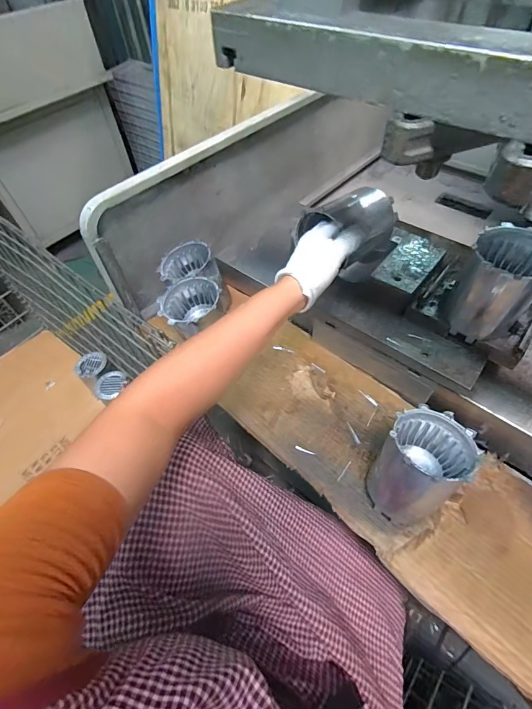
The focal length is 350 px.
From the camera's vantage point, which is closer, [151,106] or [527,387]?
[527,387]

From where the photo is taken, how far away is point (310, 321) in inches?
23.87

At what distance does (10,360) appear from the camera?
1.275 meters

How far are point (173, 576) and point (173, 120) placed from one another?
6.126ft

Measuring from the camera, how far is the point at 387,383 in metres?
0.574

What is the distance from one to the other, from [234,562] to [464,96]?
50.3 centimetres

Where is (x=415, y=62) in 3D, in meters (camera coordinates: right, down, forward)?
(0.098, -0.191, 0.232)

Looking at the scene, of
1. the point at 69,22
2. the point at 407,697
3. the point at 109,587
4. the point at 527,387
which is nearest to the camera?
the point at 109,587

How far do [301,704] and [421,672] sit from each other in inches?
25.76

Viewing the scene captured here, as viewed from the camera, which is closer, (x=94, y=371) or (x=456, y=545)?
(x=456, y=545)

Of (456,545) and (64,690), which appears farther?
(456,545)

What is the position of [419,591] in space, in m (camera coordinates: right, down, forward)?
(0.177, 0.273, 0.408)

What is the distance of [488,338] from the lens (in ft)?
1.535

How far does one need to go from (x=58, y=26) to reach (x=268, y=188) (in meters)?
1.228

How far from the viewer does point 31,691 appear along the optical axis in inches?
6.97

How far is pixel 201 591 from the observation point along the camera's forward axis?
42.2 cm

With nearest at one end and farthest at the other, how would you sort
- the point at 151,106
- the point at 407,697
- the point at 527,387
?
the point at 527,387
the point at 407,697
the point at 151,106

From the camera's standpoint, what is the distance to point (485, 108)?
22.2 centimetres

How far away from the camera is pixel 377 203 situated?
0.488 meters

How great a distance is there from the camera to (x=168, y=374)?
356mm

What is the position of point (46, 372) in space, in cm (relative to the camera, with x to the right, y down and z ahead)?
(-76.6, 6.2, 123.6)

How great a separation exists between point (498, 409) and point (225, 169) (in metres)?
0.616

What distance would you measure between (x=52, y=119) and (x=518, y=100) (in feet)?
6.641
